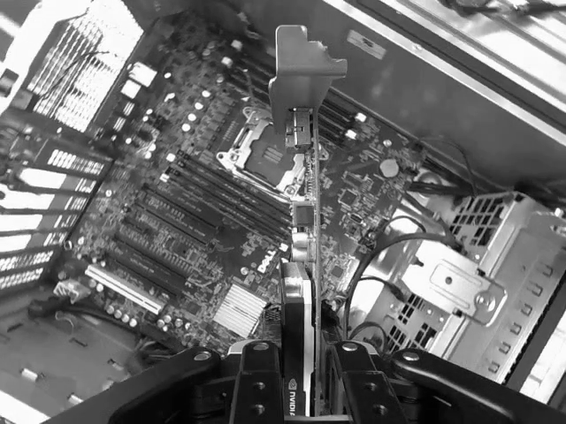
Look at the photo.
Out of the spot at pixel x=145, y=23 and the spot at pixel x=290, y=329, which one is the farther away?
the spot at pixel x=145, y=23
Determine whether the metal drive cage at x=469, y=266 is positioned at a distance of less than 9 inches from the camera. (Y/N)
N
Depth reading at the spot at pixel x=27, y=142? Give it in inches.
around 9.9 inches
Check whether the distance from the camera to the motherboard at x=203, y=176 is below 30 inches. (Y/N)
Y
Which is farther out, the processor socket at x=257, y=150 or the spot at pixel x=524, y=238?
the processor socket at x=257, y=150
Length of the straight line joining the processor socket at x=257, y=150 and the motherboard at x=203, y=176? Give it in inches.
around 2.5 inches
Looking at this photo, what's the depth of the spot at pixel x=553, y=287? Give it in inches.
around 11.9 inches
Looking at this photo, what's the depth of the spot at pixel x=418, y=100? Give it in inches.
around 11.5 inches
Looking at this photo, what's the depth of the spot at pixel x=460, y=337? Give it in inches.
around 11.8 inches
